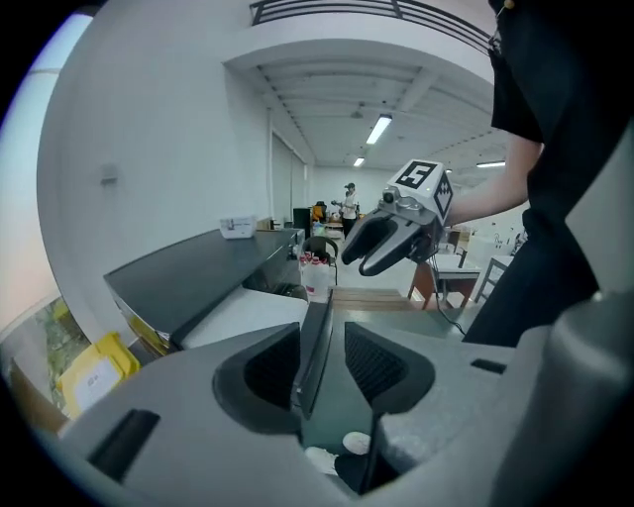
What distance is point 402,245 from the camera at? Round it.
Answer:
around 0.17 metres
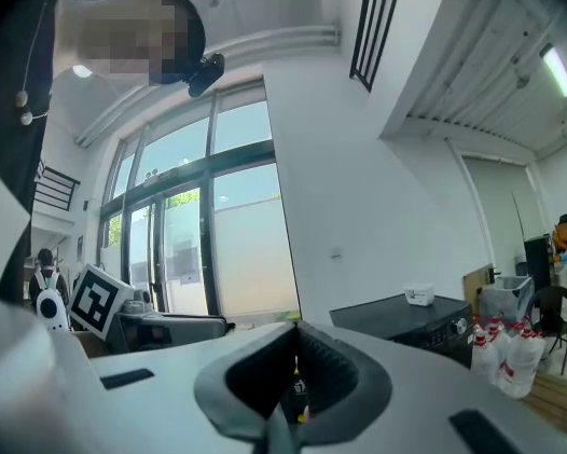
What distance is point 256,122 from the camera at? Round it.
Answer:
around 2.10 metres
